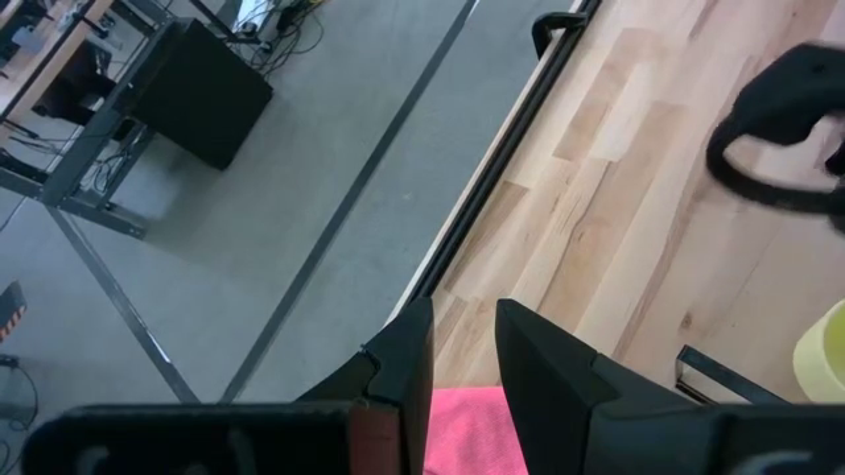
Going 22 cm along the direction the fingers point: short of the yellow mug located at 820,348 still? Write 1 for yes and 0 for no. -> 0
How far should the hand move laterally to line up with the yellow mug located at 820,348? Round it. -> 27 cm to the right, more or less.
